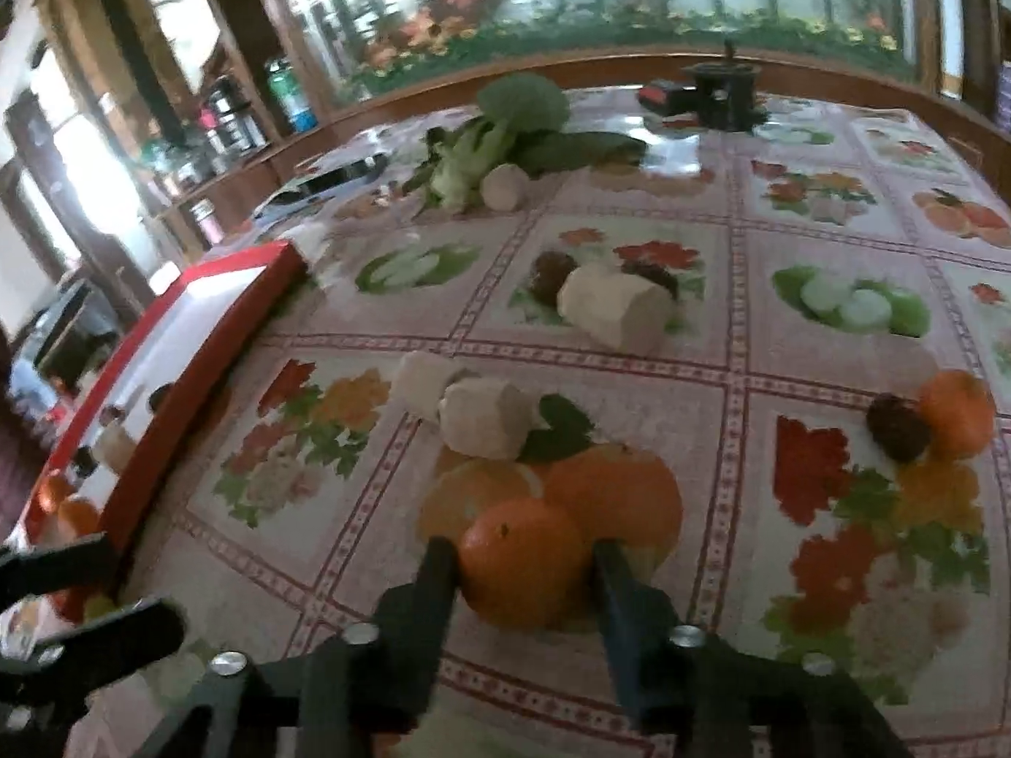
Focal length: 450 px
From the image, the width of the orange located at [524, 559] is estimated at 1.3 in.
